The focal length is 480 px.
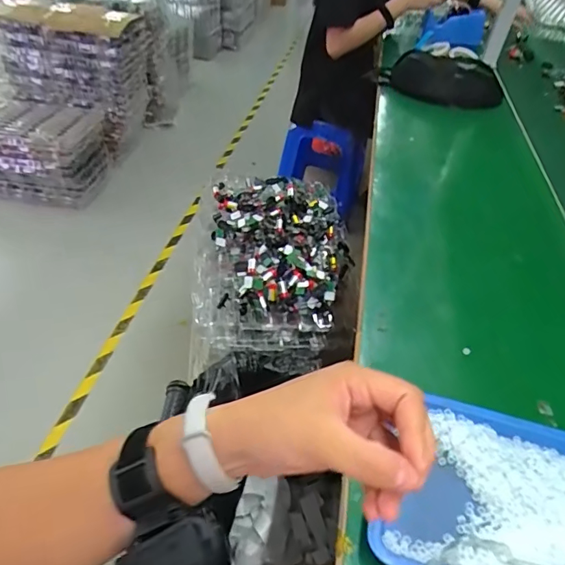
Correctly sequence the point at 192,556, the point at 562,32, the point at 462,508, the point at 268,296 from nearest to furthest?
1. the point at 192,556
2. the point at 462,508
3. the point at 268,296
4. the point at 562,32

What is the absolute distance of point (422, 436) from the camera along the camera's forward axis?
282 mm

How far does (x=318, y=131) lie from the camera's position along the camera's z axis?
2002 mm

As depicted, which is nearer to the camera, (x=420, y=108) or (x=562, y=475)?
(x=562, y=475)

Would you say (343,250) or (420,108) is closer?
(343,250)

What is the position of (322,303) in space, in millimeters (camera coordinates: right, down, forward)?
(73, 39, 891)

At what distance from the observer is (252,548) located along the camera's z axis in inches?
33.04

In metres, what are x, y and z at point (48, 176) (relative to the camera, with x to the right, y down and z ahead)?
(-0.925, -0.420, 1.896)

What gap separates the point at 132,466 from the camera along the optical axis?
319mm

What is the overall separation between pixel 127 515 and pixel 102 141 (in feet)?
6.91

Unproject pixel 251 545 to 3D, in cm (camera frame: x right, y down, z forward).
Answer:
(-5.4, 45.8, 84.4)

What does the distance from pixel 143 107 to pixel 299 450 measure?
7.763ft

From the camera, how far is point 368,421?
1.036 feet

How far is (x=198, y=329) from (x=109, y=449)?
1.685ft

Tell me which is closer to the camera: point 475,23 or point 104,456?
point 104,456

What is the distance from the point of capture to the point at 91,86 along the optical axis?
188.9 centimetres

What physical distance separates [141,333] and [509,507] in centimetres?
130.6

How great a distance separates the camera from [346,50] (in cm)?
152.0

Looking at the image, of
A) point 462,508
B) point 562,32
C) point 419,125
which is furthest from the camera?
point 562,32

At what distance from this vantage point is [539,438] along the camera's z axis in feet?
1.61

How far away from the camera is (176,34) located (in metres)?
2.54

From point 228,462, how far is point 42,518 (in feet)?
0.45

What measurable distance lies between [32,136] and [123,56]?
0.55 metres
